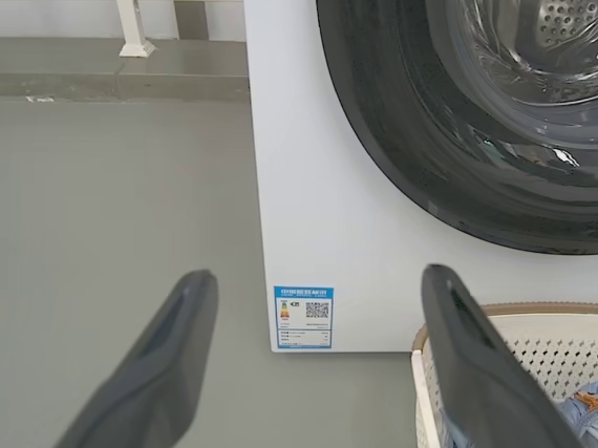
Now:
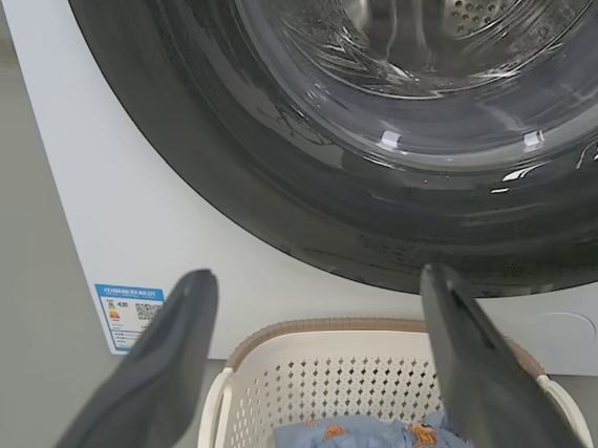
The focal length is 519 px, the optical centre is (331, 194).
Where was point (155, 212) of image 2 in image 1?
[340, 213]
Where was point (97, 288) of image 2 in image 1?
[274, 289]
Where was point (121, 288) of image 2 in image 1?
[297, 288]
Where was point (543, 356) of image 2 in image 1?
out of view
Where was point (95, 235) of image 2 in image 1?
[281, 238]
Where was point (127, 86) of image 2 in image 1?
[354, 98]
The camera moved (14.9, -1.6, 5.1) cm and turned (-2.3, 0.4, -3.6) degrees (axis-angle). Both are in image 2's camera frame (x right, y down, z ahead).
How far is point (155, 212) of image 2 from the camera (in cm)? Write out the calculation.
Same point in image 1: (340, 213)
Lens distortion: small
With the camera's turn undone = (340, 213) rotated by (2.3, -0.4, 3.6) degrees = (336, 193)
Shift in x = 336 - 155 = 181 px
Pixels from centre = 336 - 331 = 5 px
Depth = (focal length * move right - pixels from centre * move ahead) / shift = (519 * 14.9 - 5 * 5.1) / 181 = (7733.1 - 25.5) / 181 = 7707.6 / 181 = 42.6 cm
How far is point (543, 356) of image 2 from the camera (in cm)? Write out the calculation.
Same point in image 1: out of view, so can't triangulate
Estimated depth: about 56.6 cm
